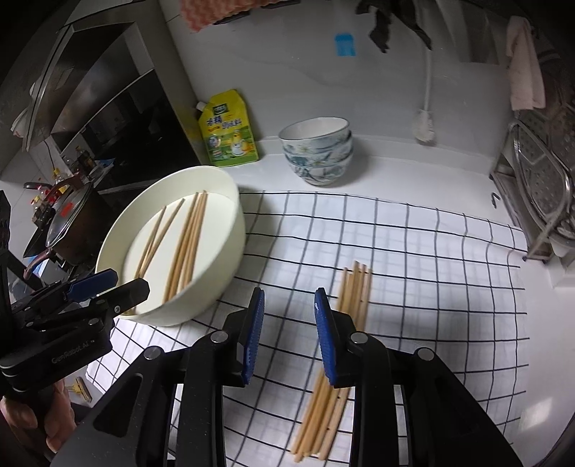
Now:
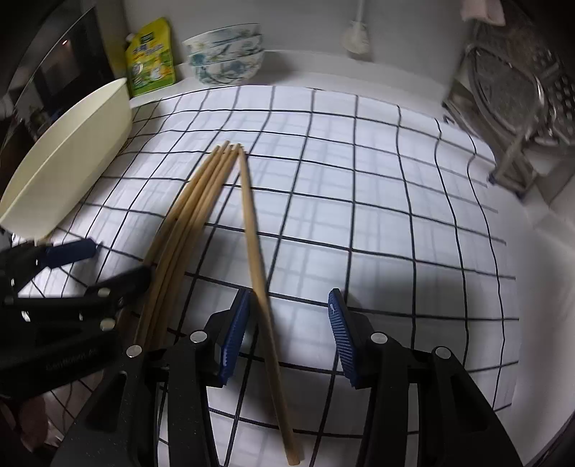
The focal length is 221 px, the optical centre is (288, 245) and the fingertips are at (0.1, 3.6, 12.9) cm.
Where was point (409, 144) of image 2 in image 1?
[471, 249]
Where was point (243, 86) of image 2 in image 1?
[347, 196]
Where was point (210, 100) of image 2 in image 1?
[320, 206]
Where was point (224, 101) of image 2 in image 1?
[333, 210]
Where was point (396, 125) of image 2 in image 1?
[463, 235]
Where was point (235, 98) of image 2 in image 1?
[343, 209]
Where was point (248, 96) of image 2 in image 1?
[355, 208]
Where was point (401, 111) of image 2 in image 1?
[466, 223]
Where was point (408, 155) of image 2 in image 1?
[470, 259]
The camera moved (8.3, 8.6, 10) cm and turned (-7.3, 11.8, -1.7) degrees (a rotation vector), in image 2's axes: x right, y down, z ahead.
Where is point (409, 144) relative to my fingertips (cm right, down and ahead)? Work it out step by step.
Match in image 1: (471, 249)
Lens distortion: too large to triangulate
Depth ≈ 19.3 cm
Right of the camera ≈ 13.0 cm
Down from the camera ≈ -10.8 cm
From the fingertips = (right, down, depth) − fingertips = (13.0, -10.8, 19.3) − (0.1, 3.6, 12.9) = (12.9, -14.4, 6.4) cm
Would closing now pinch that exact spot? no
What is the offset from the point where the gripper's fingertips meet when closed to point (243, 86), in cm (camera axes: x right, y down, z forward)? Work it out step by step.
Match in image 1: (347, 196)
Lens distortion: too large to triangulate
Depth ≈ 21.7 cm
Right of the camera ≈ -5.6 cm
Down from the camera ≈ -19.5 cm
From the fingertips = (right, down, depth) − fingertips = (-5.6, -19.5, 21.7) − (0.1, 3.6, 12.9) = (-5.7, -23.1, 8.8) cm
Would closing now pinch that exact spot? no
